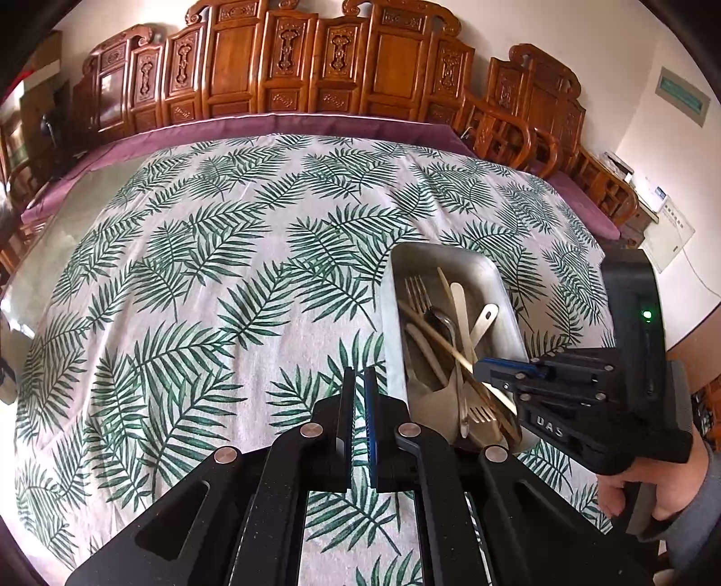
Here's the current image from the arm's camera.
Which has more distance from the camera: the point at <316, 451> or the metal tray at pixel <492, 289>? I think the metal tray at pixel <492, 289>.
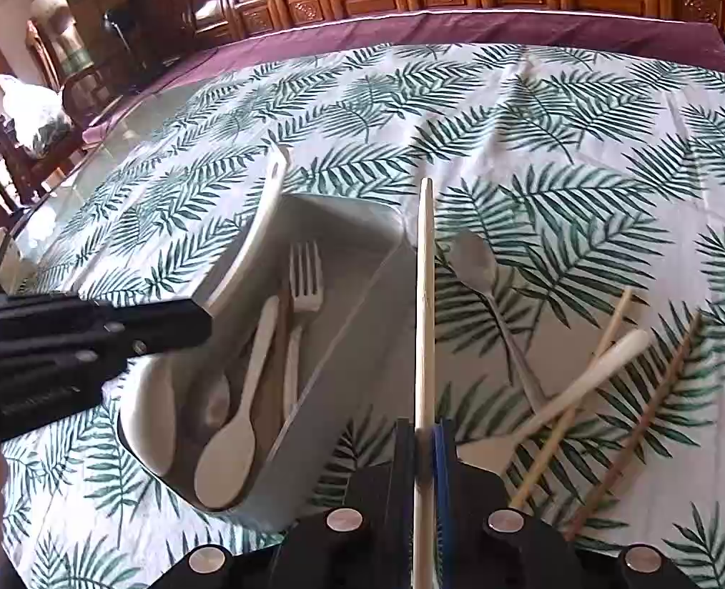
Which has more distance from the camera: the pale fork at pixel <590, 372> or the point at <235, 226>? I think the point at <235, 226>.
